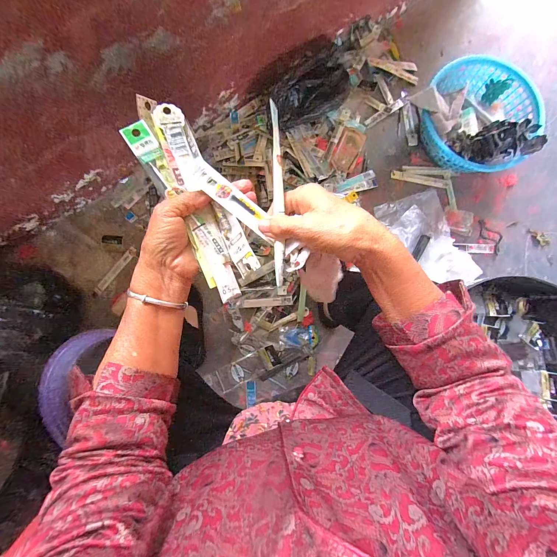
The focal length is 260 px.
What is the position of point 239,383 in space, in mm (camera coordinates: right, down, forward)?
(-105, 283, 704)

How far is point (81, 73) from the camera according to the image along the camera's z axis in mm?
519

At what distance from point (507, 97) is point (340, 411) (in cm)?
98.6

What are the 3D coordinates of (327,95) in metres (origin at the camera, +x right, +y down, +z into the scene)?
(0.146, -0.542, 0.775)

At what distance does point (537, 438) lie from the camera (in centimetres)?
19.1

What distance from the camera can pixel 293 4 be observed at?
629mm

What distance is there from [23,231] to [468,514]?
41.40 inches

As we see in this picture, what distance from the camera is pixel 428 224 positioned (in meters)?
0.776

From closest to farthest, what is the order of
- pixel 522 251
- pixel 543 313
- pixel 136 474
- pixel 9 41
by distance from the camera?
pixel 136 474
pixel 9 41
pixel 543 313
pixel 522 251

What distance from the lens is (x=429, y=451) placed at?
0.208 m

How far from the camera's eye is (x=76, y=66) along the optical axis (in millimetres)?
506

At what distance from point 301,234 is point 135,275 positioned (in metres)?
0.171

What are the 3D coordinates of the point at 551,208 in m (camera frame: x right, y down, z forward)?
(0.818, -0.210, 0.784)

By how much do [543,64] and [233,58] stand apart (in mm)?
950

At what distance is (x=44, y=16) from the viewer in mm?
422

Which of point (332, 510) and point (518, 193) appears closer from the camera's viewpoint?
point (332, 510)

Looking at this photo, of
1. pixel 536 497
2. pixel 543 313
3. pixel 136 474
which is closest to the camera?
pixel 536 497

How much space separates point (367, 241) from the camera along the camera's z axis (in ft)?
0.739

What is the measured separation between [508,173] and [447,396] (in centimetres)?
86.7

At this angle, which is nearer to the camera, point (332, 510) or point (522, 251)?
point (332, 510)

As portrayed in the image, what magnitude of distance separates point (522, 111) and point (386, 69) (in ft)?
1.306

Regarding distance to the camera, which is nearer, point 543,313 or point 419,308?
point 419,308

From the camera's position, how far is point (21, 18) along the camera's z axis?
0.412m
